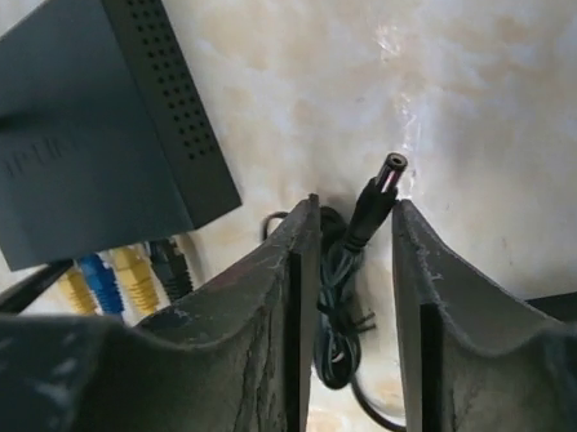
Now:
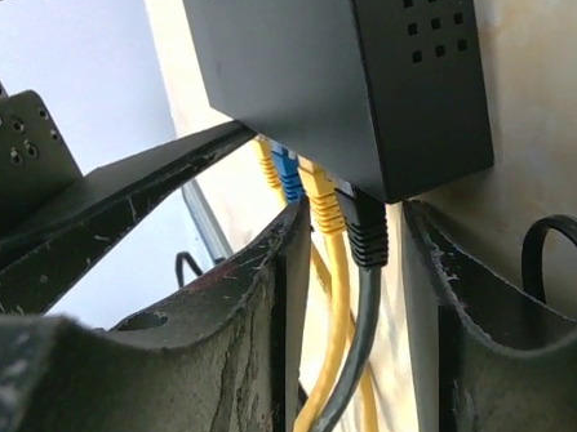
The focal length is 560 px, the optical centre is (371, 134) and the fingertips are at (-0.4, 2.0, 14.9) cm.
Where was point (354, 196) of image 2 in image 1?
[166, 258]
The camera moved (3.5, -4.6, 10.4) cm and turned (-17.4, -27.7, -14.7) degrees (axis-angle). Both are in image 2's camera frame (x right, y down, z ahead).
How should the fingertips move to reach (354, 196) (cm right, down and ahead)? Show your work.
Match in image 1: (166, 258)
Lens distortion: small
With the camera's turn undone = (166, 258) rotated by (17.4, 27.7, 14.7) degrees = (444, 64)
Parallax in y = 64 - 196 = -132 px
Pixels from centre = 64 - 134 = -70 px
Depth = (focal length * move down - pixels from centre * move ahead) / parallax = (560 * (-4.6) - (-70) * 10.4) / (-132) = (-2576 - (-728)) / (-132) = -1848 / (-132) = 14.0 cm
Right of the camera = (x - centre x) * depth / focal length = (354 - 371) * 14.0 / 560 = -0.4 cm
Down from the camera = (y - centre y) * depth / focal length = (196 - 134) * 14.0 / 560 = 1.6 cm
From the fingertips = (right, down, depth) - fingertips = (-0.4, 1.6, 14.0) - (-0.4, 2.0, 14.9) = (0.0, -0.4, -0.9) cm
Would the fingertips close on that exact spot? yes
